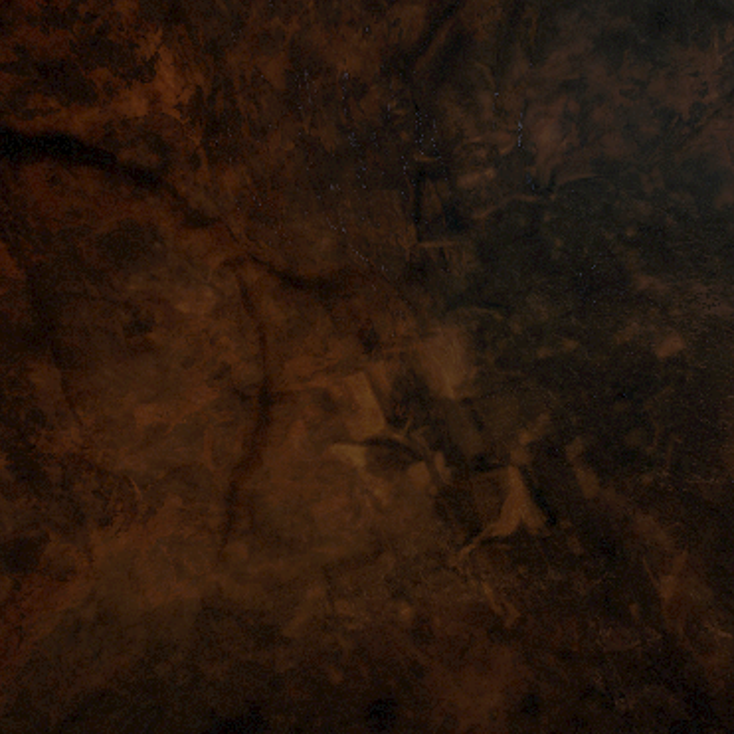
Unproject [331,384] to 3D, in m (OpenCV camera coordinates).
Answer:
(-0.15, 0.09, 2.84)

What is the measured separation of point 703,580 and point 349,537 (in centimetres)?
156

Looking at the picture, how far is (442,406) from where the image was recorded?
3.37m

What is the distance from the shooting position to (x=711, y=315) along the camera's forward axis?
4.47 metres

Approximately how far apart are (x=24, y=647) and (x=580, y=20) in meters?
6.63

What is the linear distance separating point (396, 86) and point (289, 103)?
1.33m

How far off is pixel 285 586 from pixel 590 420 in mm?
1966

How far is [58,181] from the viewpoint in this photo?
2.28 m

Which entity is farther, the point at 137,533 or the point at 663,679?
the point at 137,533

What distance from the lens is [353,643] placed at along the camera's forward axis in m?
2.56

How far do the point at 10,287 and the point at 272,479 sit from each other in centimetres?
124

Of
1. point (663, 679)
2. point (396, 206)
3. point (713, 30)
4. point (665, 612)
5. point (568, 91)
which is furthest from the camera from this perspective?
point (568, 91)

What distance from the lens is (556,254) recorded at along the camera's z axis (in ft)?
17.8

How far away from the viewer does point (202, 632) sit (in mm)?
2672

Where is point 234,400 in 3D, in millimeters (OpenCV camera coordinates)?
(-562, 152, 2744)

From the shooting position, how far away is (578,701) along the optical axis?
2.21 m

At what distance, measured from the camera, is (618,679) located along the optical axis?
7.39 ft

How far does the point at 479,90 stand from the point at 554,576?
3.95m

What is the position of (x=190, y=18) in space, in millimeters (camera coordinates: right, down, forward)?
(-671, -1332, 2605)

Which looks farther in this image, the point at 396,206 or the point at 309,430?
the point at 396,206

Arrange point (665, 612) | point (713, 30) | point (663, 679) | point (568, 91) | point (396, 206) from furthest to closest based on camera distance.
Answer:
point (568, 91) > point (713, 30) > point (396, 206) > point (665, 612) > point (663, 679)

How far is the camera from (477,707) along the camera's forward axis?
89.3 inches
